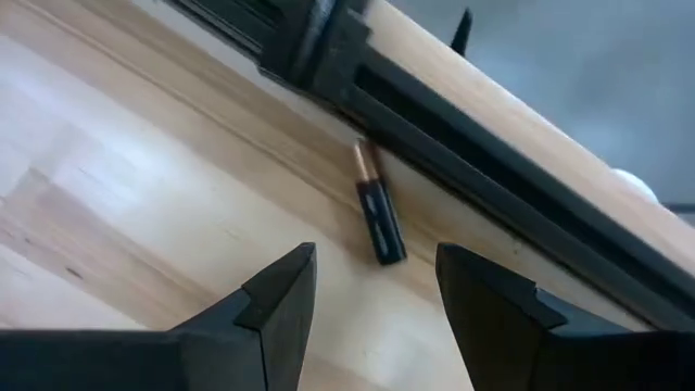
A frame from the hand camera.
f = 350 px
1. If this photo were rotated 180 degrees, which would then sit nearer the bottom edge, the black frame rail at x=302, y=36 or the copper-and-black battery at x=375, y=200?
The black frame rail.
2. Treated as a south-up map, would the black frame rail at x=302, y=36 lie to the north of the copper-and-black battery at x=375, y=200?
No.
